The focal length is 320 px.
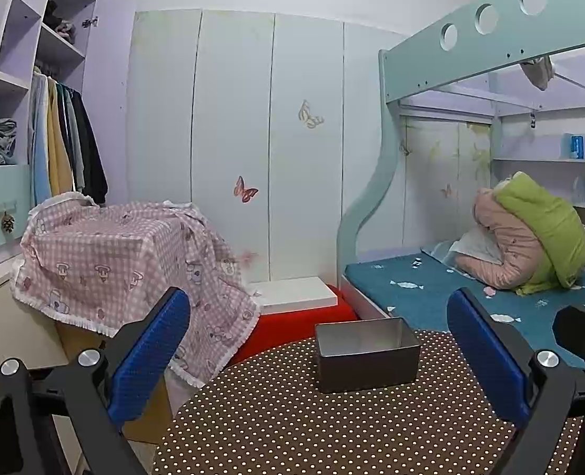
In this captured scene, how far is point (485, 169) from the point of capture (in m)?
1.89

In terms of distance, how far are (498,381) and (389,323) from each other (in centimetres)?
44.5

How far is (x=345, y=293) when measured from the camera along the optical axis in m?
1.71

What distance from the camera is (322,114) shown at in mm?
1611

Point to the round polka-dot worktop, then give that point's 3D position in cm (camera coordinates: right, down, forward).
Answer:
(319, 455), at (2.4, 25.0, 30.6)

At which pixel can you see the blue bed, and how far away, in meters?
(424, 298), 1.324 meters

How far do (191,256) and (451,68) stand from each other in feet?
4.17

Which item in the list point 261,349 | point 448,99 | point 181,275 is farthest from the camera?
point 448,99

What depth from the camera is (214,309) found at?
4.253ft

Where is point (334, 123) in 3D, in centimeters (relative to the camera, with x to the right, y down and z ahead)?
(22.2, -60.6, 163.4)

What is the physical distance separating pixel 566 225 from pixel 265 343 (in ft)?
4.90

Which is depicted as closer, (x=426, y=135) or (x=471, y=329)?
(x=471, y=329)

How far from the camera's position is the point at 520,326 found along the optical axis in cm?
95.7

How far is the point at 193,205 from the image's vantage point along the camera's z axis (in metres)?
1.44

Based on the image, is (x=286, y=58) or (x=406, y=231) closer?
(x=286, y=58)

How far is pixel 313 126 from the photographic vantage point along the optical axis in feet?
5.30

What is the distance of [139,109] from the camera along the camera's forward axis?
1.40m

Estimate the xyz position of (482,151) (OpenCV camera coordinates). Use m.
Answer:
(1.275, -0.558, 1.853)

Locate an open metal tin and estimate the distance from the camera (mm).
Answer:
(366, 355), 405 mm

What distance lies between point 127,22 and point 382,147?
5.117 ft
